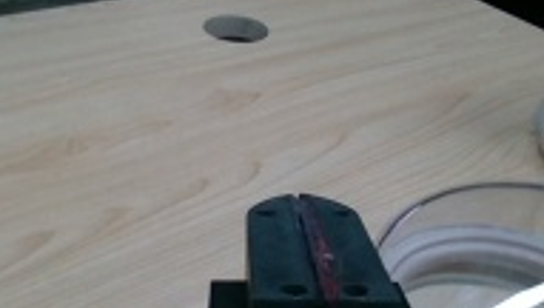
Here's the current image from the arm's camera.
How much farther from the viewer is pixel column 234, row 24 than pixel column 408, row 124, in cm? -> 9.1 centimeters.
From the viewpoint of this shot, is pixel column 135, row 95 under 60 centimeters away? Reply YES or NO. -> YES.
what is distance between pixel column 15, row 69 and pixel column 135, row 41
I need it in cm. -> 8.8 centimeters.
